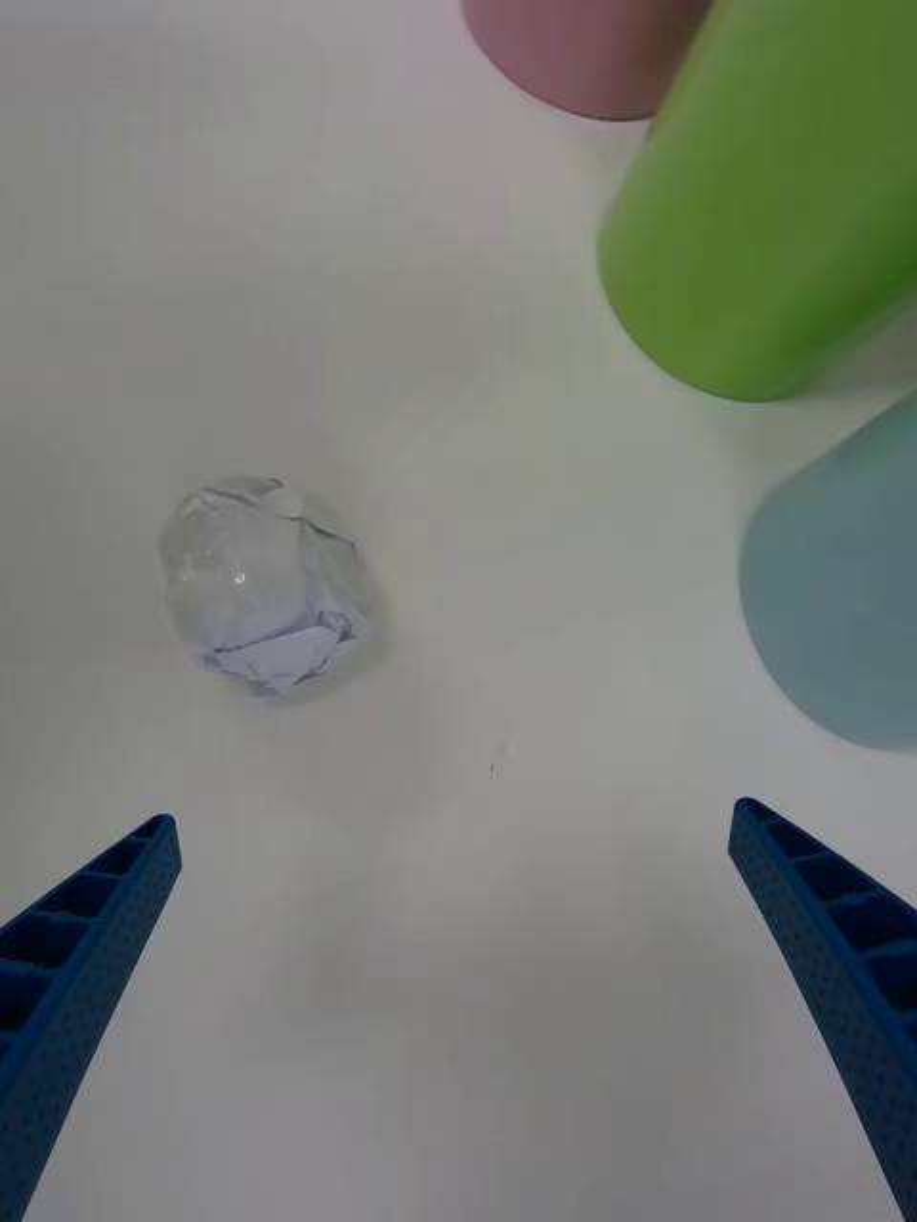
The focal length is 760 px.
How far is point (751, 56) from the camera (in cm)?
26.9
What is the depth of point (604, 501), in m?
0.36
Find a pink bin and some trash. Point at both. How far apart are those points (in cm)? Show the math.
Pink bin: at (581, 58), depth ≈ 38.9 cm
Trash: at (247, 579), depth ≈ 24.7 cm
Difference in the image plane ≈ 31.2 cm
Depth difference = 38.9 - 24.7 = 14.2 cm
Straight-line distance = √(difference in the image plane² + depth difference²) = √(31.2² + 14.2²) = 34.3 cm
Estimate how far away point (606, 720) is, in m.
0.33
